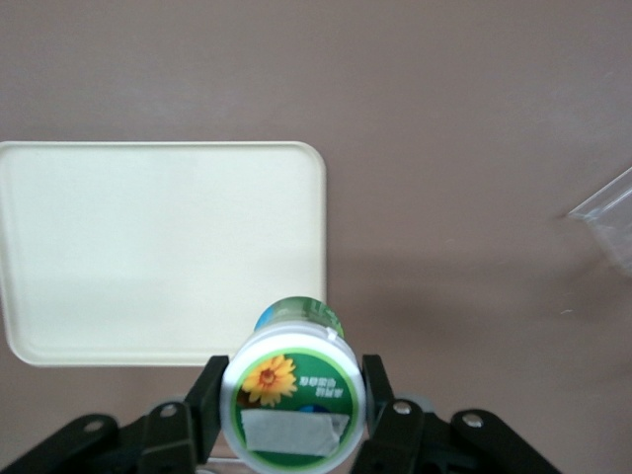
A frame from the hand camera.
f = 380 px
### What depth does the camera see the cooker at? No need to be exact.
no cooker in this image

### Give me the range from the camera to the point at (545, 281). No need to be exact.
around 0.46 m

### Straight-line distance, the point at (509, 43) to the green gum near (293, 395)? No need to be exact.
around 0.45 m

